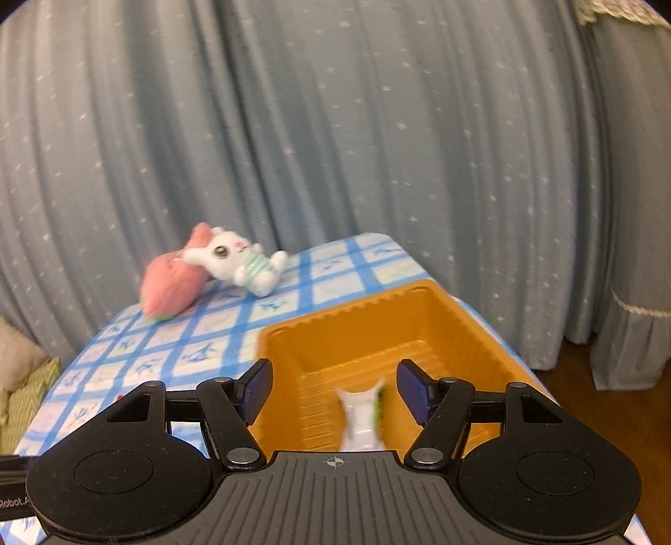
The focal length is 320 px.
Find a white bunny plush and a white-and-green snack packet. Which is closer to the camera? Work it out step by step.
White bunny plush: pixel (239, 262), depth ≈ 57.7 cm
White-and-green snack packet: pixel (363, 415), depth ≈ 26.1 cm
Comparison: 26.1 < 57.7
Answer: white-and-green snack packet
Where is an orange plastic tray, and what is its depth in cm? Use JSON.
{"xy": [474, 331], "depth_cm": 25.9}
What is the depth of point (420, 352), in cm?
35.3
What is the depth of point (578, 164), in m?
0.790
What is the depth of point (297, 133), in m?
0.722
